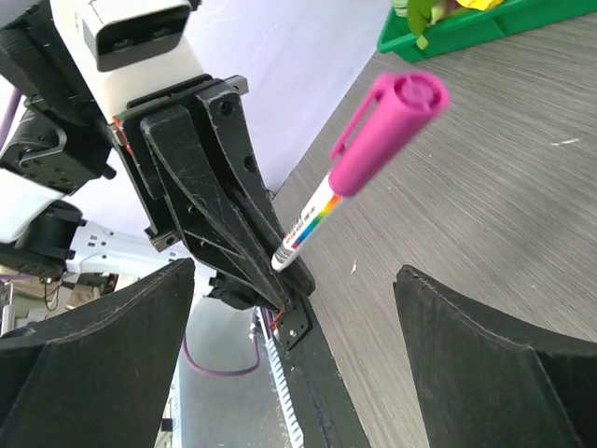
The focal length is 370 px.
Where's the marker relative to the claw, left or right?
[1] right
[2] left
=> [1]
